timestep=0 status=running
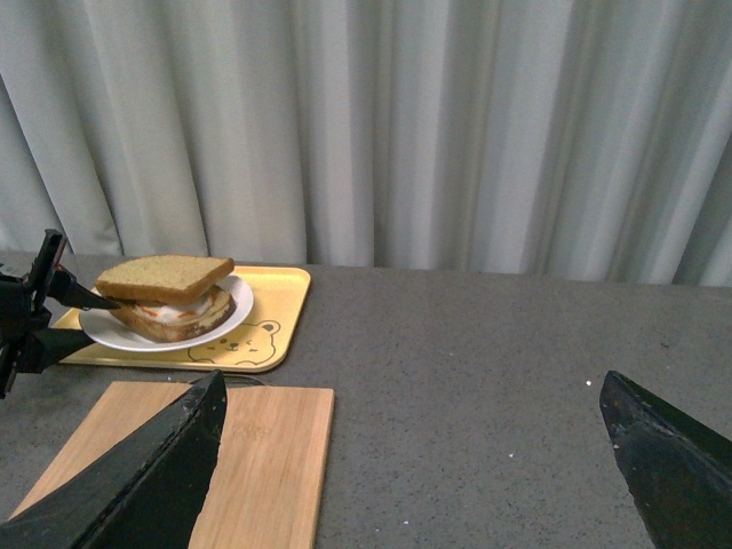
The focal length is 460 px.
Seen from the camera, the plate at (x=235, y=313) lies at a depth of 0.553 metres.
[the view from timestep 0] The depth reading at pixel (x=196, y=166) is 0.689 metres.
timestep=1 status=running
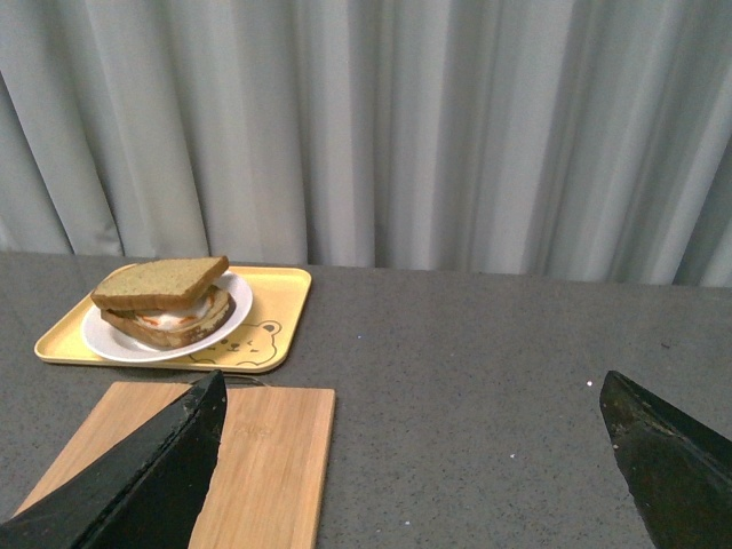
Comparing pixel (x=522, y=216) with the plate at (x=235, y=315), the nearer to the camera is the plate at (x=235, y=315).
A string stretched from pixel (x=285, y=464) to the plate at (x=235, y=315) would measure 0.217 metres.
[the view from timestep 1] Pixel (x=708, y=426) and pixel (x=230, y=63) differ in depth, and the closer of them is pixel (x=708, y=426).
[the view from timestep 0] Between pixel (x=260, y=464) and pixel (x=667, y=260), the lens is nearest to pixel (x=260, y=464).
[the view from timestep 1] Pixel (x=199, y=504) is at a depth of 0.088 metres.
